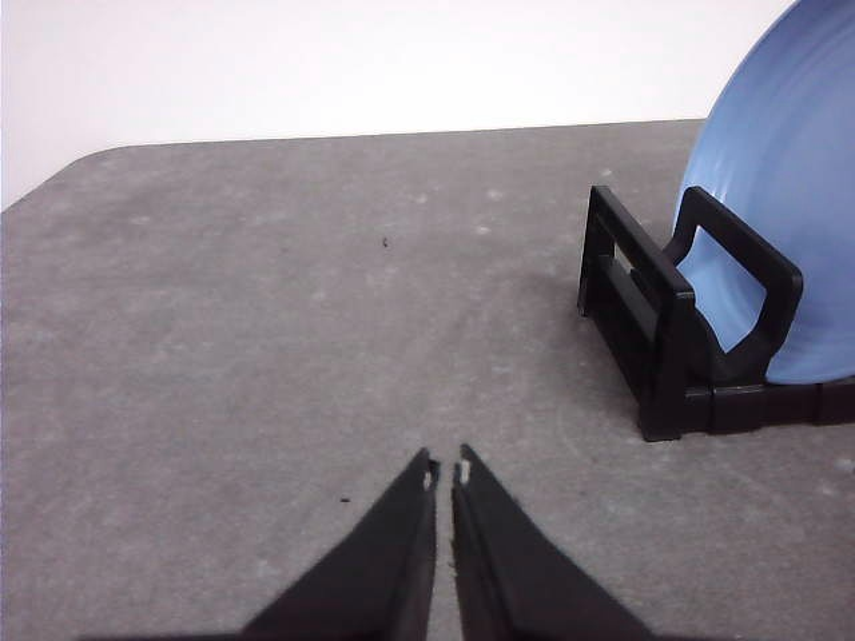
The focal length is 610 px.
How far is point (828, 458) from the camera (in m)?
0.270
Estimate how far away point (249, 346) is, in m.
0.357
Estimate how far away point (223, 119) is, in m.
0.685
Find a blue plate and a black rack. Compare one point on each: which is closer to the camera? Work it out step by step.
Blue plate: pixel (772, 154), depth ≈ 33.9 cm
Black rack: pixel (692, 386), depth ≈ 27.8 cm
Compare the depths: 27.8 < 33.9
Closer to the camera: black rack
